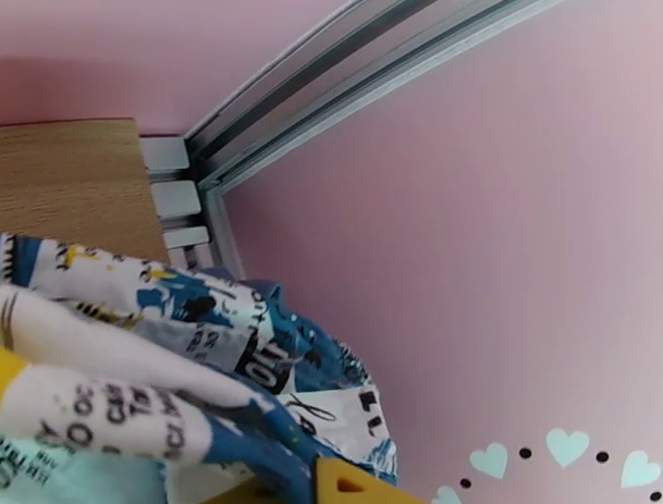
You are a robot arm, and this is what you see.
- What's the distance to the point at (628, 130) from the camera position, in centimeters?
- 15.6 cm
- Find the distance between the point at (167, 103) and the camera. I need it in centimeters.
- 22.9 cm
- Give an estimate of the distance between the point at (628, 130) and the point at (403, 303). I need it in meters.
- 0.146 m
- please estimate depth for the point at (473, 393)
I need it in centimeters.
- 22.3 cm
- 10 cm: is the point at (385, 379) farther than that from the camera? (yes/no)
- yes
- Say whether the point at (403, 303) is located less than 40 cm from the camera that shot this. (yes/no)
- yes
